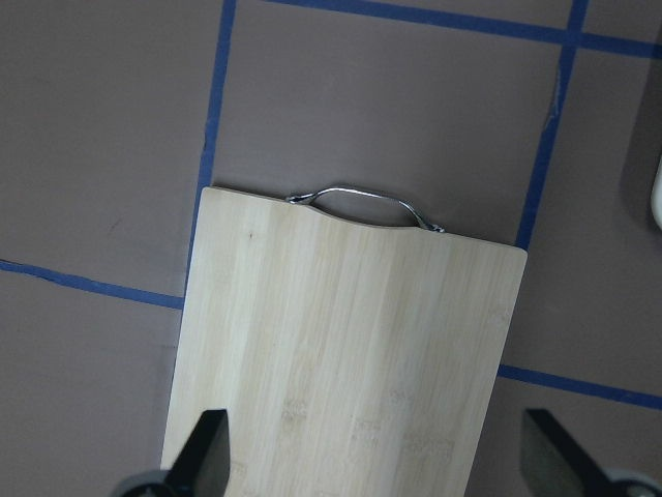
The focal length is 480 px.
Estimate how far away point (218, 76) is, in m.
0.357
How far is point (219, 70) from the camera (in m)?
0.356
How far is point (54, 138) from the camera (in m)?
0.380
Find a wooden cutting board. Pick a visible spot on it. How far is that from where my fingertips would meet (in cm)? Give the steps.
Where the fingertips would meet: at (370, 422), depth ≈ 16.0 cm
Wooden cutting board: at (345, 341), depth ≈ 36.0 cm
Ahead = object depth - fingertip depth = 36.0 - 16.0 = 20.0 cm
Right of the fingertips ≈ -0.3 cm
Down from the fingertips ≈ 1.1 cm
Straight-line distance = sqrt(ahead^2 + right^2 + down^2) = sqrt(20.0^2 + (-0.3)^2 + 1.1^2) = 20.0 cm
